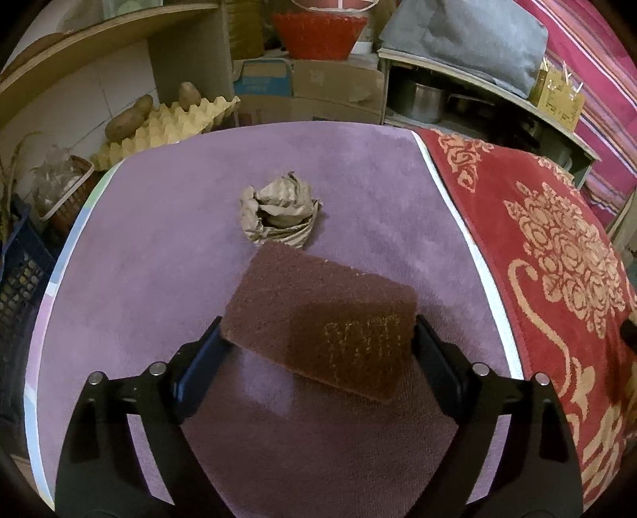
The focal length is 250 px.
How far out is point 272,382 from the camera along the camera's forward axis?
10.0 centimetres

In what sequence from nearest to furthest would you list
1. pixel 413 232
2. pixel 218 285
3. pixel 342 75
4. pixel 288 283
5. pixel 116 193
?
1. pixel 288 283
2. pixel 218 285
3. pixel 413 232
4. pixel 116 193
5. pixel 342 75

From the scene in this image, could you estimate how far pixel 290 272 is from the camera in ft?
0.367

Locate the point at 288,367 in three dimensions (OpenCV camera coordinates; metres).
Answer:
(-0.012, 0.046, 0.091)

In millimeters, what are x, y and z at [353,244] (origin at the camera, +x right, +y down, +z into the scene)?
(21, -5, 148)

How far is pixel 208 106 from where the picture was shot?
0.444 metres

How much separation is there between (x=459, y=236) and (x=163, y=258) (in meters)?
0.203

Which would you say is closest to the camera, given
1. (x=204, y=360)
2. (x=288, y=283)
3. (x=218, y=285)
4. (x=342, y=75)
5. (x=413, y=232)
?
(x=204, y=360)

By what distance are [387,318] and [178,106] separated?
0.646 meters

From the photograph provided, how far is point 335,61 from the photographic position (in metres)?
0.411

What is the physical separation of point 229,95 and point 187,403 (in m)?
0.625

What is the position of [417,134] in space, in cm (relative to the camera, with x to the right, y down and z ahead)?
(10.4, -12.5, 22.4)

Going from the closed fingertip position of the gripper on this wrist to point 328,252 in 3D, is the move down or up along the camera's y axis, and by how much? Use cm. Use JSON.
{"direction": "up", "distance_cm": 3.6}

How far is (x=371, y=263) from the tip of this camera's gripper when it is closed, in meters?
0.043

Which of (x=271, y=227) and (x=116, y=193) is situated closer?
(x=271, y=227)

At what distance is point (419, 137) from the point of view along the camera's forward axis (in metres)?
0.220

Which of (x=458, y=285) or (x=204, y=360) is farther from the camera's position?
(x=458, y=285)

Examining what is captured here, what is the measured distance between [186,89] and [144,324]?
1.778ft

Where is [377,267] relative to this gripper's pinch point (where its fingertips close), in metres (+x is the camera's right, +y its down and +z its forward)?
(0.034, -0.026, 0.008)

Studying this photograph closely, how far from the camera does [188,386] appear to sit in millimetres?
64

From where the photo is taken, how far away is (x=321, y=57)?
0.443 meters

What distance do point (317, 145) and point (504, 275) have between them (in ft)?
0.605

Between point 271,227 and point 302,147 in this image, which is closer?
point 271,227

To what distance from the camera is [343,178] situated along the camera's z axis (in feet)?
0.601

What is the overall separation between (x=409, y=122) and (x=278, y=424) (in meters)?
0.738

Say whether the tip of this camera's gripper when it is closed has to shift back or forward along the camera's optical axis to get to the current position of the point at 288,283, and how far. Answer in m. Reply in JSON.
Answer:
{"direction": "back", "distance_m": 0.022}

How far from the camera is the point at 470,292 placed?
5.04 inches
